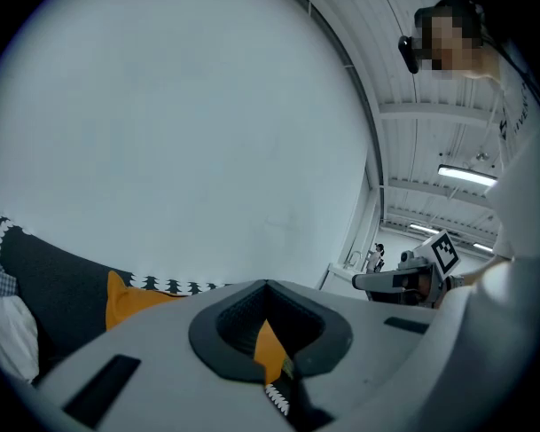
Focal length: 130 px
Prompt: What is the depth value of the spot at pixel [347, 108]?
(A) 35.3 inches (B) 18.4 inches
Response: A

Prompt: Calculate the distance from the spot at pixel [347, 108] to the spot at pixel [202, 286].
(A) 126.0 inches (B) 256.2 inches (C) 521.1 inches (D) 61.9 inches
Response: D

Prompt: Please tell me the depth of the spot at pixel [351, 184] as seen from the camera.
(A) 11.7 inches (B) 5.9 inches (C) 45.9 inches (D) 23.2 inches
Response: C

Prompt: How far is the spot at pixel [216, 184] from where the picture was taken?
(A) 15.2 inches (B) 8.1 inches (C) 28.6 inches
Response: A

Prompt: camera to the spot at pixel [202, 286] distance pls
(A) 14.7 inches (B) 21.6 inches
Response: A

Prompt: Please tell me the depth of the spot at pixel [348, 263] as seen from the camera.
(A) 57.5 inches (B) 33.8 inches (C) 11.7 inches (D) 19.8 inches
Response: A

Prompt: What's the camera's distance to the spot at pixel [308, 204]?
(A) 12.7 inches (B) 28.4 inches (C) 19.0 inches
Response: B

